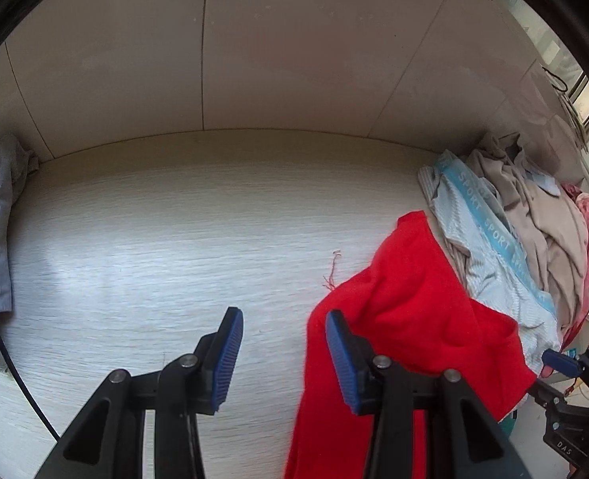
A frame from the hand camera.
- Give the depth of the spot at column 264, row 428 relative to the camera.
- roughly 12.5 centimeters
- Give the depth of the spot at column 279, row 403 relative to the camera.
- roughly 13.6 centimeters
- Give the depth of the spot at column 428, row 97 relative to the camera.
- roughly 22.2 centimeters
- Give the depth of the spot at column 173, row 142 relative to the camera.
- roughly 21.0 centimeters
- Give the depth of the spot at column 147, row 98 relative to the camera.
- roughly 17.1 centimeters
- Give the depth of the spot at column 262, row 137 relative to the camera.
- roughly 23.7 centimeters
